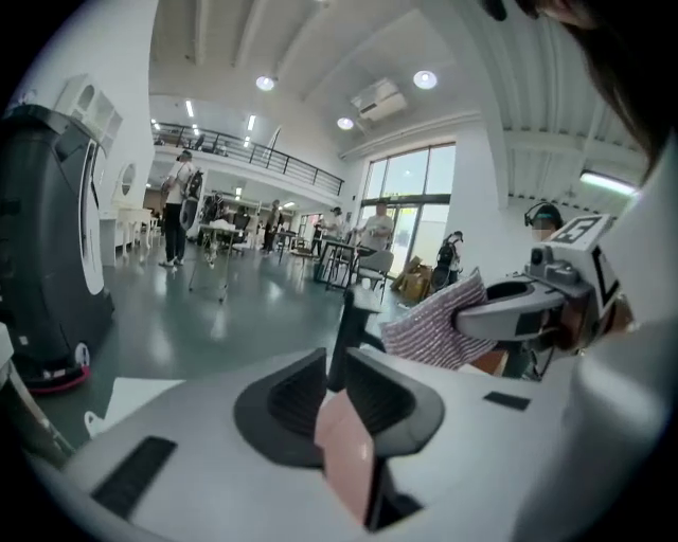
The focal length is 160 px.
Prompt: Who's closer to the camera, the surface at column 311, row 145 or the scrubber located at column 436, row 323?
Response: The scrubber located at column 436, row 323.

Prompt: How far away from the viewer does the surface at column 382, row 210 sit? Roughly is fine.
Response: It's 255 cm away.

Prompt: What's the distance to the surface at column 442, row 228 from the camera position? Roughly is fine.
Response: Maybe 367 cm.

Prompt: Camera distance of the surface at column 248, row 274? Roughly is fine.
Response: About 227 cm.

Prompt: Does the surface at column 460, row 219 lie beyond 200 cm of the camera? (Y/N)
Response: Y

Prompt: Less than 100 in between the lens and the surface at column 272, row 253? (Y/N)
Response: N

